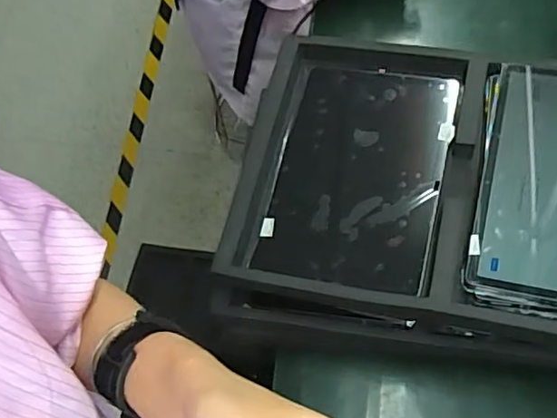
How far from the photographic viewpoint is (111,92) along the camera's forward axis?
6.526ft

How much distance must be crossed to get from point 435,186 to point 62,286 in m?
0.370

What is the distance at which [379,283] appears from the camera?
1.690ft

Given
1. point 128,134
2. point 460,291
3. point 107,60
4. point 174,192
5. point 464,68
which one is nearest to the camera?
point 460,291

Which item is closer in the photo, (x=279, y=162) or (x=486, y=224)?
(x=486, y=224)

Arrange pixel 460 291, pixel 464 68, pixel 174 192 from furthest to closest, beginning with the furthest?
pixel 174 192 > pixel 464 68 > pixel 460 291

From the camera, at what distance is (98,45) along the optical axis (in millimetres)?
2127

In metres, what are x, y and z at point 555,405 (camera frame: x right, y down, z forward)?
(0.309, 0.218, 0.578)

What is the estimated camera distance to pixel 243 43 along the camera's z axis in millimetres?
1070

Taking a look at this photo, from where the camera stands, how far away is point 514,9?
0.875 metres

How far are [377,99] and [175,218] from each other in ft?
3.643

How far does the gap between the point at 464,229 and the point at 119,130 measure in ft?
5.160

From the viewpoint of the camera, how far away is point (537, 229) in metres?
1.014

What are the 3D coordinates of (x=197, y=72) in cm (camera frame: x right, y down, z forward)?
(-25.0, -41.8, 184.2)

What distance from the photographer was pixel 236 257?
0.536 meters

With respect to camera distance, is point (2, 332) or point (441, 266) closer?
point (2, 332)

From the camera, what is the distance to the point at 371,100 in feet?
2.030

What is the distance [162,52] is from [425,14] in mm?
1240

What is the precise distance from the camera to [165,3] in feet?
6.813

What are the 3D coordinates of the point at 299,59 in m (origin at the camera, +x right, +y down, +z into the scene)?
(0.026, -0.166, 0.656)

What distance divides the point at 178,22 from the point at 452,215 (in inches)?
66.43

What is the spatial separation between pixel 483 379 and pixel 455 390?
3.4cm
